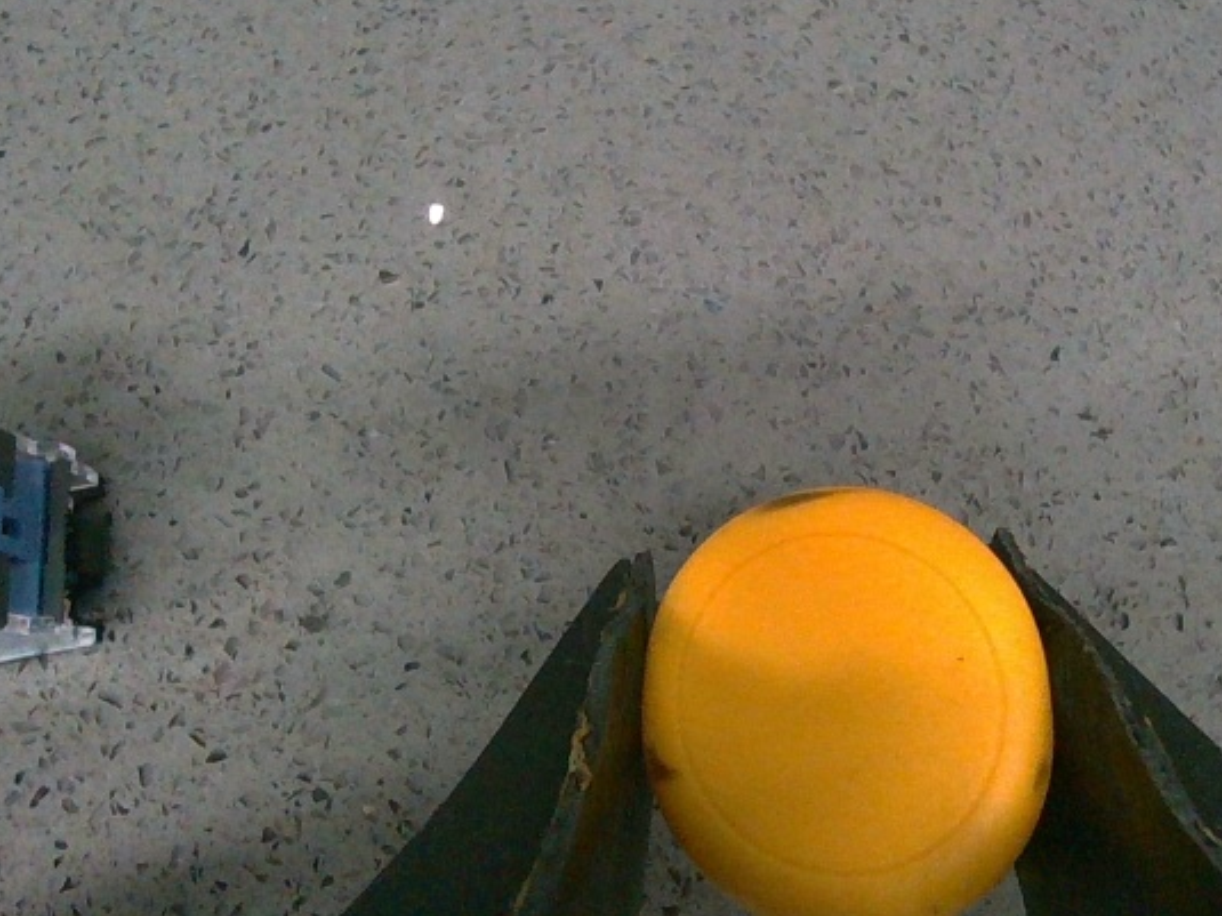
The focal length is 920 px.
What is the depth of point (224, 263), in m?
0.172
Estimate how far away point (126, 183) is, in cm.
17.7
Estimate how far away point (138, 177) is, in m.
0.178
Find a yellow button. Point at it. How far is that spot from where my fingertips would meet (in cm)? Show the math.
Where the fingertips would meet: pixel (800, 575), depth ~ 10.2 cm
Yellow button: pixel (850, 700), depth ~ 7.8 cm
Ahead = object depth - fingertip depth = 7.8 - 10.2 = -2.4 cm
Right of the fingertips ~ 0.2 cm
Down from the fingertips ~ 0.6 cm
Straight-line distance = sqrt(ahead**2 + right**2 + down**2) = sqrt((-2.4)**2 + 0.2**2 + 0.6**2) = 2.5 cm
